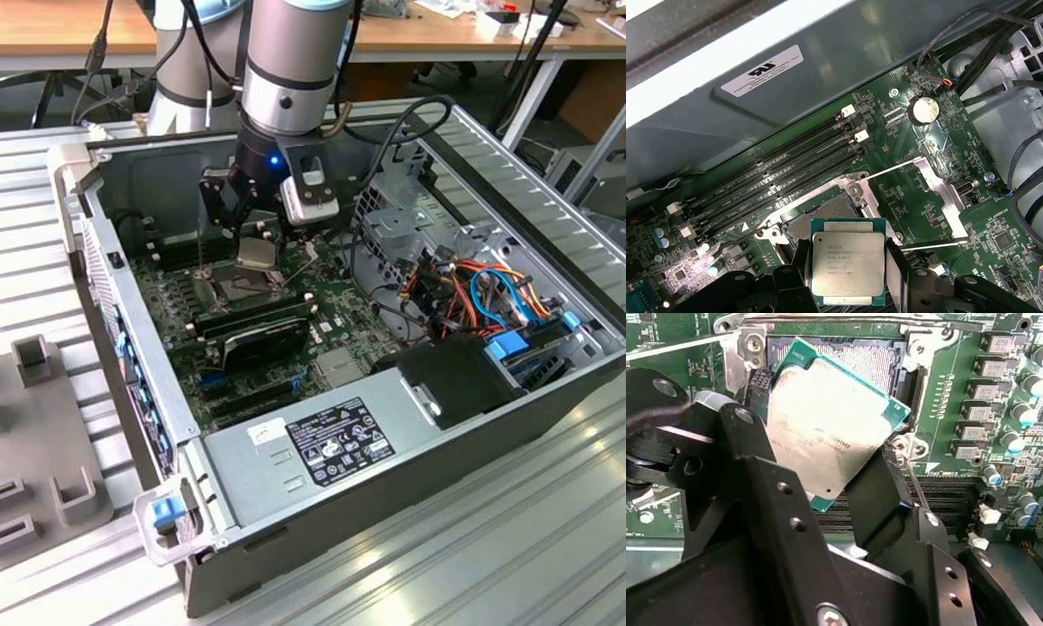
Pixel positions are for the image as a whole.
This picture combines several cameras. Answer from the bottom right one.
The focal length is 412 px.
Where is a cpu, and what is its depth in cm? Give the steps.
Pixel: (824, 424)
Edges: (769, 396), (865, 460)
Size in pixels = √((865 - 769)² + (460 - 396)²) = 115 px
Actual size ≈ 4.3 cm
Distance from the camera = focal length × actual size / size in pixels = 412 × 4.3 / 115 = 15.4 cm
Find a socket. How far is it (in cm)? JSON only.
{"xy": [872, 368], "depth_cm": 18.1}
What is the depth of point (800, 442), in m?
0.150
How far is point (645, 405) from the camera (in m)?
0.096
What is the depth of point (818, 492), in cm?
16.3
